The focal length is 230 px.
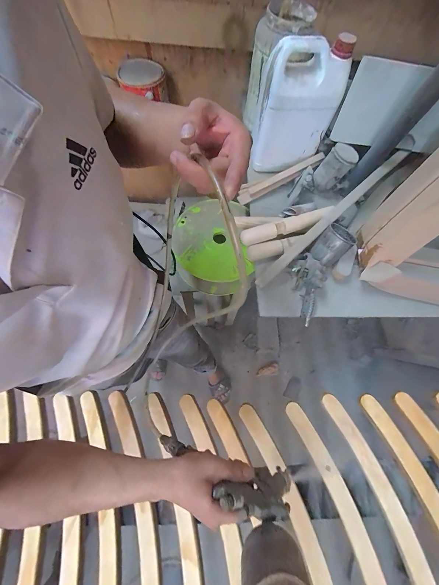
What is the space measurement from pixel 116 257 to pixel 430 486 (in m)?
0.753

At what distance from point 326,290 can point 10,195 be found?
2.118 feet

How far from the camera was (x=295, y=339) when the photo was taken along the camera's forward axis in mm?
1398

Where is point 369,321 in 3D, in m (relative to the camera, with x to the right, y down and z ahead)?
(0.946, 0.179, 1.447)

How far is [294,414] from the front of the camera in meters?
0.551

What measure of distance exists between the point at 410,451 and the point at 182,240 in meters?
0.797

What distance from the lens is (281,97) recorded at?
602mm

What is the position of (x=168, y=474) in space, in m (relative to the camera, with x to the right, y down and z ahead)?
(-0.068, 0.245, 0.309)

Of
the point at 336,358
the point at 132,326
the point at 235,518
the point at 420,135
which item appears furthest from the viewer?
the point at 336,358

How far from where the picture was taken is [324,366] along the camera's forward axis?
129.3 centimetres

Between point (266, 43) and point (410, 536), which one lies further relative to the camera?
point (266, 43)

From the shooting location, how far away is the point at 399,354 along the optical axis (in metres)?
1.434

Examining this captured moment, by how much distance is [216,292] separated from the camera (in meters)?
0.826

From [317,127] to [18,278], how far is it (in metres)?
0.803

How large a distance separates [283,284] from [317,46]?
571 mm

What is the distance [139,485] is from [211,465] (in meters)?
0.096

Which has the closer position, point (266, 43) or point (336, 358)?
point (266, 43)

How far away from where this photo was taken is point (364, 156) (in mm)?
677

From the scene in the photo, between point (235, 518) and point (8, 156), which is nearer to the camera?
point (8, 156)

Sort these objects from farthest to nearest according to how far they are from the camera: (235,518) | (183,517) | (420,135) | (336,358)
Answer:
(336,358), (420,135), (183,517), (235,518)

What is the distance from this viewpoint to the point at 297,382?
4.273 feet

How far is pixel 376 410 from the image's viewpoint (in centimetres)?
53.9

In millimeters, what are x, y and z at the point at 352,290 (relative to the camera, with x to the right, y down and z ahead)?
(372, -7, 643)
